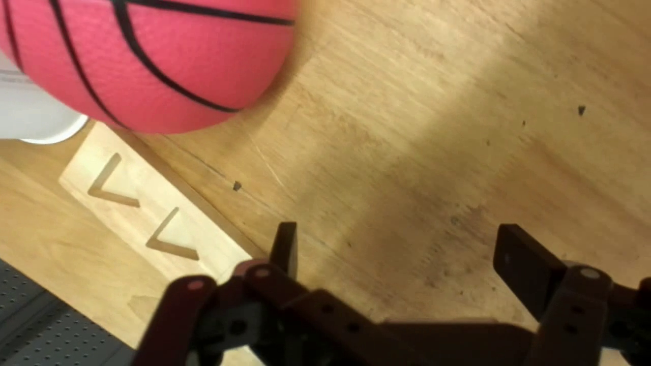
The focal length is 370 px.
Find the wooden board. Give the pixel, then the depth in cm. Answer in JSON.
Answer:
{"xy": [145, 219], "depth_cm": 23.3}

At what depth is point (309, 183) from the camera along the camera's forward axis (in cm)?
22.1

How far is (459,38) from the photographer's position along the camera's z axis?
0.628 ft

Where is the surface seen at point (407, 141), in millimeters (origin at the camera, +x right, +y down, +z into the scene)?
(45, -24, 207)

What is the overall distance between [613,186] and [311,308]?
18.9 centimetres

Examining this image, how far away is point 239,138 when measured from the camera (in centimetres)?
22.2

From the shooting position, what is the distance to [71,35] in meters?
0.125

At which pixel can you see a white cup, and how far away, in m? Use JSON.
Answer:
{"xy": [33, 109], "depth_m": 0.197}

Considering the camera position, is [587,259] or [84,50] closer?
[84,50]

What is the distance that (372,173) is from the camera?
214mm

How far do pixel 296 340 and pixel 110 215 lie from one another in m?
0.192

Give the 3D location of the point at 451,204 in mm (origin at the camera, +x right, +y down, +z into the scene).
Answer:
(71, 11, 211)

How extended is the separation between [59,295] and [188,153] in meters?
0.150

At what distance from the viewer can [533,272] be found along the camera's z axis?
13.3 centimetres

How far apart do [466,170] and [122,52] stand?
0.559 ft

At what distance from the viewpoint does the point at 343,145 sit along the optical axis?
0.698 ft

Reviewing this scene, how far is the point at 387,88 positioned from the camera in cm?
20.2

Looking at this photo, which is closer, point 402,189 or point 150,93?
point 150,93

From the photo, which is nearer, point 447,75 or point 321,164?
point 447,75

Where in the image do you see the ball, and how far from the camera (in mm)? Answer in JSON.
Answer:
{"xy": [148, 58], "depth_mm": 132}
